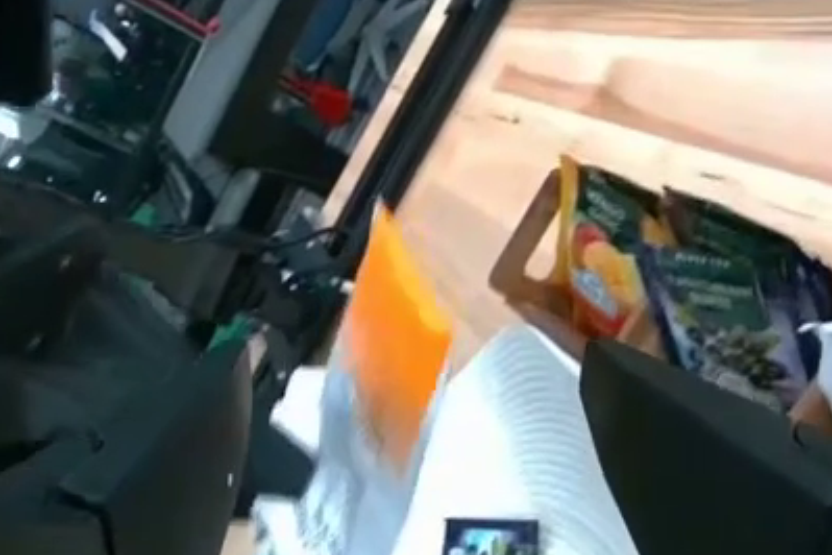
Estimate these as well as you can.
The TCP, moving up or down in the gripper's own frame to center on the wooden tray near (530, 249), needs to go 6cm down.
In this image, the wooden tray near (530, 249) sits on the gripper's right.
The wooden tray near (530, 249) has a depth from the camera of 34cm.
